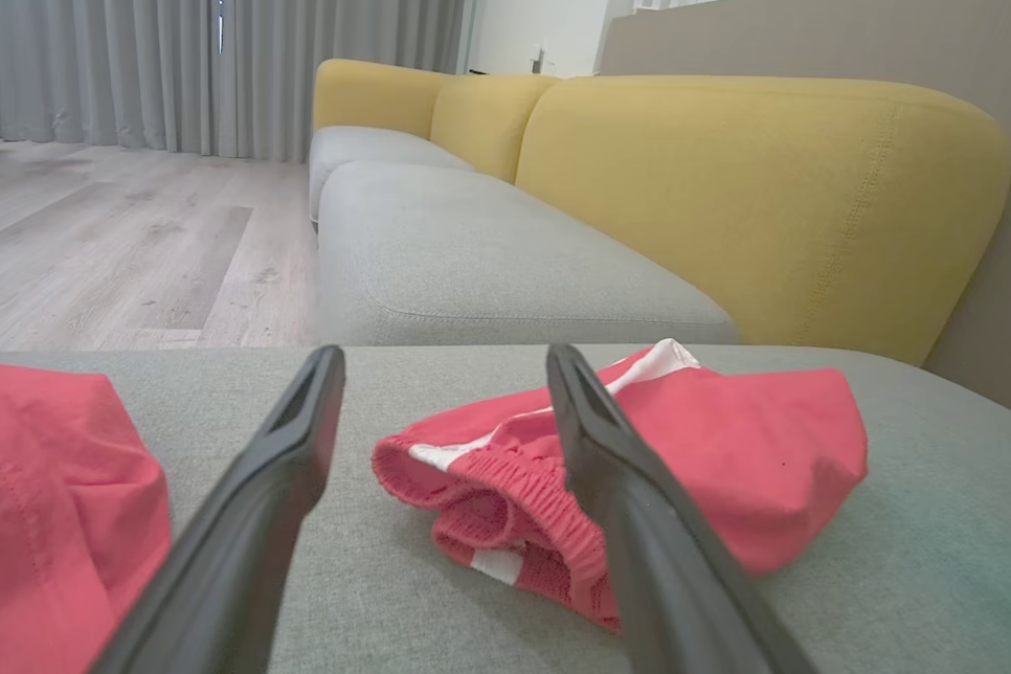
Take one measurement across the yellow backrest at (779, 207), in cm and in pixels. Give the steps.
Real span ≈ 109.1 cm
Opposite edges: (517, 174), (990, 235)
Apparent span = √((990 − 517)² + (235 − 174)²) = 477 px
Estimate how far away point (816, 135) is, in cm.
68.5
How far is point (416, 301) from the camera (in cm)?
60.9
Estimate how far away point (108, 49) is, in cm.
288.2
